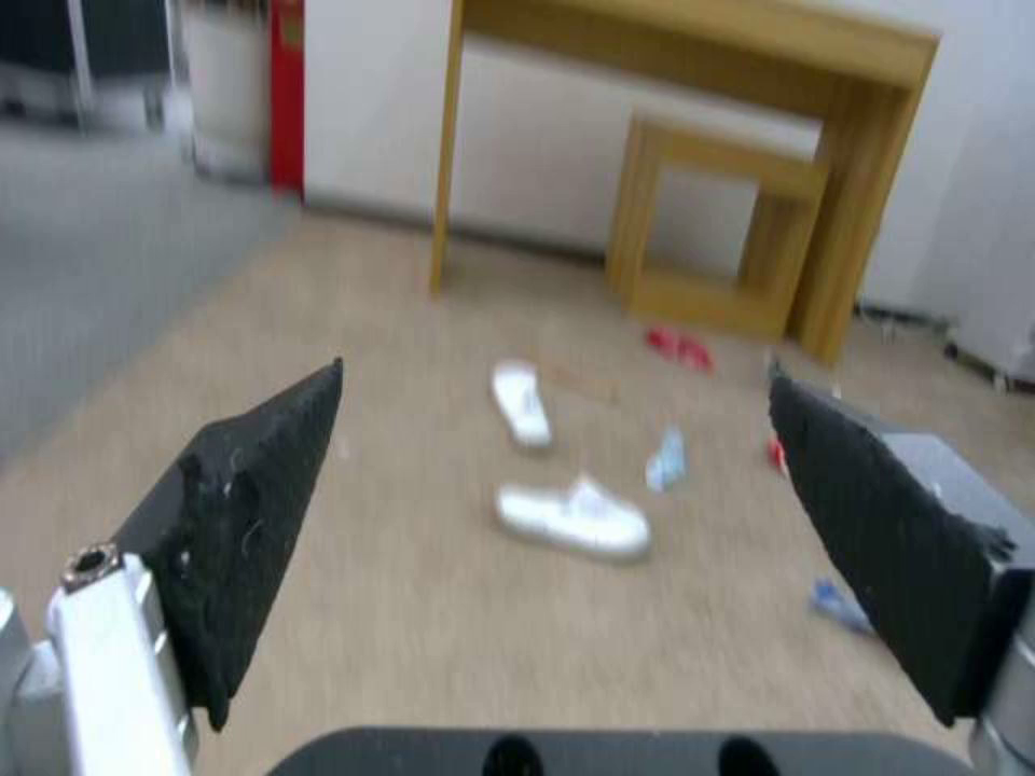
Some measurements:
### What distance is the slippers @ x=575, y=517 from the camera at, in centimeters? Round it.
89 cm

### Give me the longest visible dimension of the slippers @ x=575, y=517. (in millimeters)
266 mm

